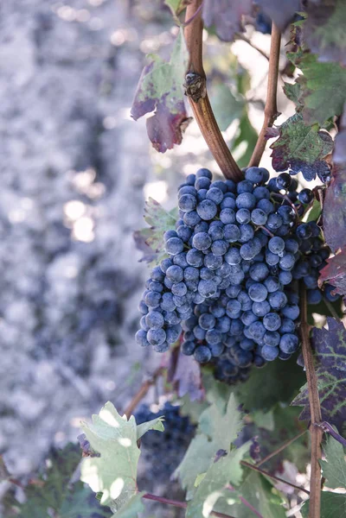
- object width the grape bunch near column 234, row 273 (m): 0.12
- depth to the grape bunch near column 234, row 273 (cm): 62
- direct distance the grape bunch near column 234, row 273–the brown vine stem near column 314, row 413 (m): 0.12
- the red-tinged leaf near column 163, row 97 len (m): 0.09
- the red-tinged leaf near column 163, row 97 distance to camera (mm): 625
